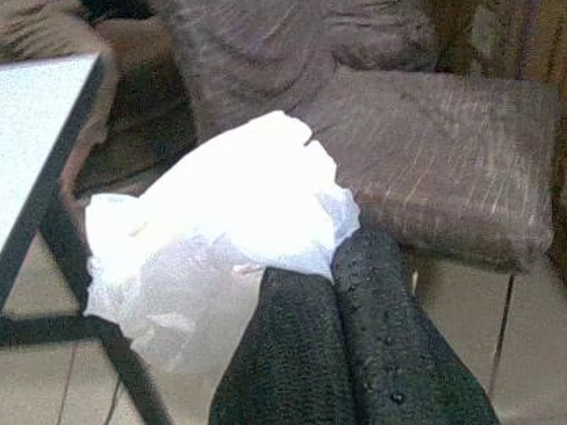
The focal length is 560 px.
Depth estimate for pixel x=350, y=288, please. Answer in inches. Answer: 3.1 inches.
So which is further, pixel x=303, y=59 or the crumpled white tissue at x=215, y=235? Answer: Pixel x=303, y=59.
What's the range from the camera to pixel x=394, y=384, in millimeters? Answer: 62 millimeters.
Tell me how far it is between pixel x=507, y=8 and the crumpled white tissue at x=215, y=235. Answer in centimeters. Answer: 121.4 centimeters.
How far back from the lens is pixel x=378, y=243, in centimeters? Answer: 8.8 centimeters.
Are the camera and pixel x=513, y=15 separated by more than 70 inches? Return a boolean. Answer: False
